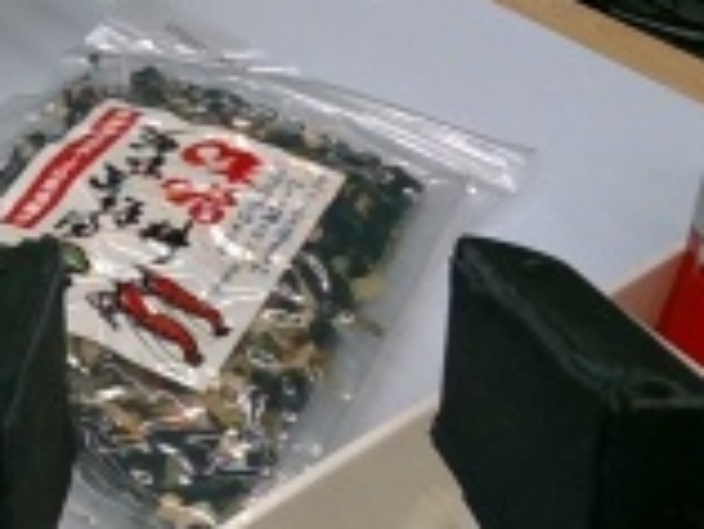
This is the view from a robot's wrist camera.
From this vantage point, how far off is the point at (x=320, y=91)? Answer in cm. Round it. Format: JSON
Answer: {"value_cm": 41}
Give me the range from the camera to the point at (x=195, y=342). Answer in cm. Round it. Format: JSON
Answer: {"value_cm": 28}
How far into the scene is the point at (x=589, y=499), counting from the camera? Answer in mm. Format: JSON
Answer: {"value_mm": 79}
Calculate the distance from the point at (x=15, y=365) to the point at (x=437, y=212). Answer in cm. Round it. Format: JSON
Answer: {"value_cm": 30}
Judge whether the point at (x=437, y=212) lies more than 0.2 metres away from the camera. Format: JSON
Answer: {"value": true}
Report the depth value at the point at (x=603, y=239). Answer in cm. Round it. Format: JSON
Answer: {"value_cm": 38}
